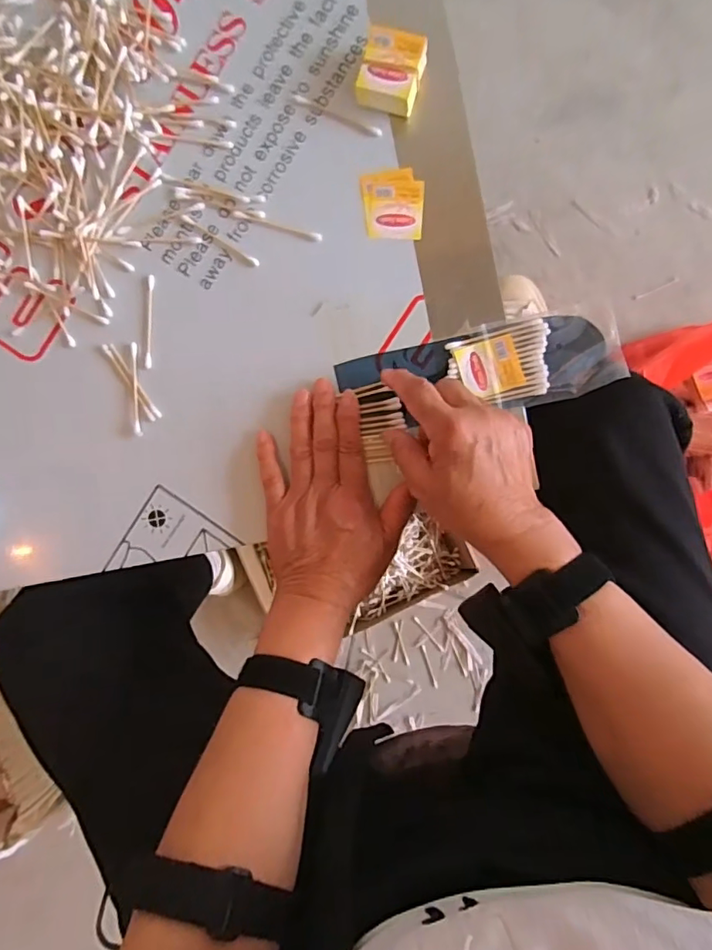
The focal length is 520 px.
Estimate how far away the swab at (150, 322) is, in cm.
40.9
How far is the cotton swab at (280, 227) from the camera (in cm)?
40.1
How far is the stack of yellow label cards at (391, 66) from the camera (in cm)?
38.2
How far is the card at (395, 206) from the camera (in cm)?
39.6
